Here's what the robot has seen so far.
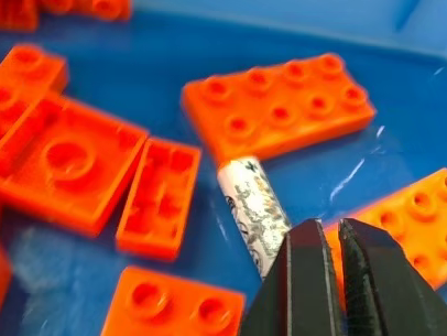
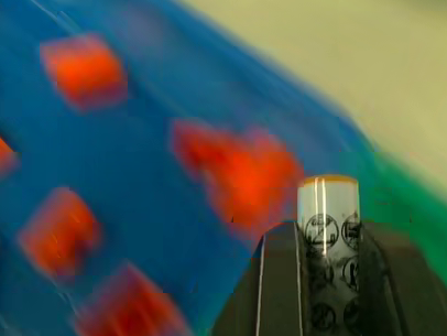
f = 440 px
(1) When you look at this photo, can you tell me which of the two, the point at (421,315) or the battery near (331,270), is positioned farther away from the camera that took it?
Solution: the battery near (331,270)
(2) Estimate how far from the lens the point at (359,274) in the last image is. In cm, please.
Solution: 8.5 cm
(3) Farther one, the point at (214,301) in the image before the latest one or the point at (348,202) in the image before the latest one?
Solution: the point at (348,202) in the image before the latest one
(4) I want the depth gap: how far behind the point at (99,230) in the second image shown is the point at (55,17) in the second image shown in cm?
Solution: 6.3 cm
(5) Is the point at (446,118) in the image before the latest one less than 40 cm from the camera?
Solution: yes
